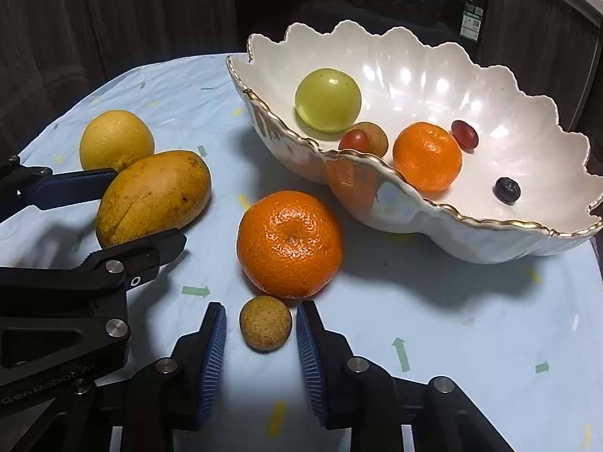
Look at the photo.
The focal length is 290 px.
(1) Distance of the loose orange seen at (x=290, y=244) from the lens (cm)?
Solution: 11.4cm.
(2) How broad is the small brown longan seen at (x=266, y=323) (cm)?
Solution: 2.1cm.
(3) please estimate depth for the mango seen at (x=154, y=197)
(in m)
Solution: 0.140m.
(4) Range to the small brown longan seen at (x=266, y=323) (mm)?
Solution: 109mm.
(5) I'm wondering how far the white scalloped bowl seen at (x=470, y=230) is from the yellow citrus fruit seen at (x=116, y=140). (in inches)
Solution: 7.2in.
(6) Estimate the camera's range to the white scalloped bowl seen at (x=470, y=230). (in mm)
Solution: 83mm.
